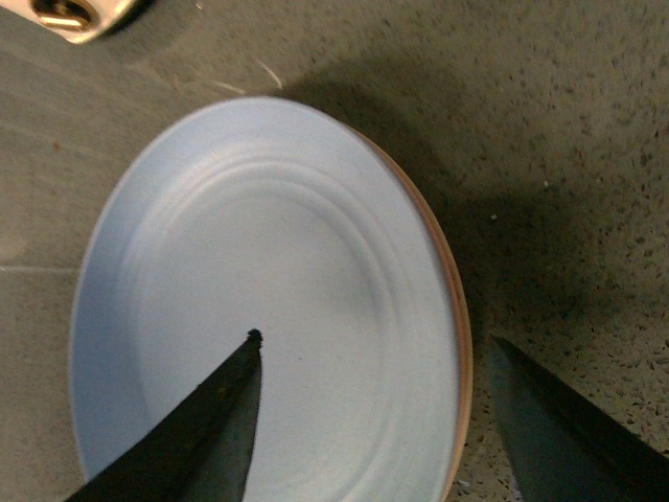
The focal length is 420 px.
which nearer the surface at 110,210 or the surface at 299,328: surface at 299,328
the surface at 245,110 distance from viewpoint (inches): 7.3
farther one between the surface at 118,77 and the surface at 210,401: surface at 118,77
